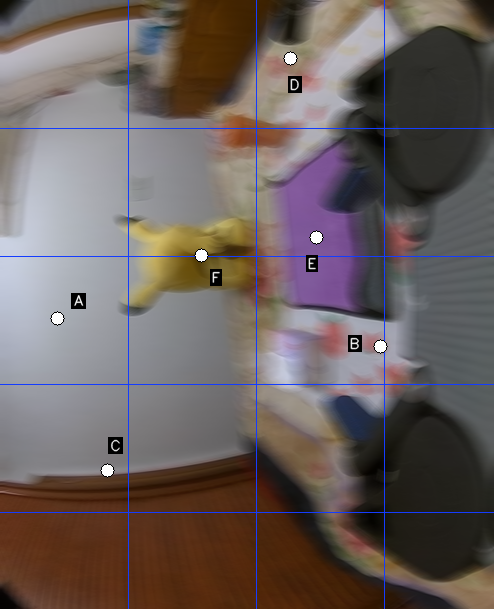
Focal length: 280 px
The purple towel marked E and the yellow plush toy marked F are 450 mm apart.
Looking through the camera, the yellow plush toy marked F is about 856 mm away.
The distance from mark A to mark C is 1167 mm.
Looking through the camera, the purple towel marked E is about 510 mm away.
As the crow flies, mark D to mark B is 697 mm.
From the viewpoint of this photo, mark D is 517 mm away.
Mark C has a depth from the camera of 1583 mm.
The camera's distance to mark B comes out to 378 mm.
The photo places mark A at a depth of 1520 mm.
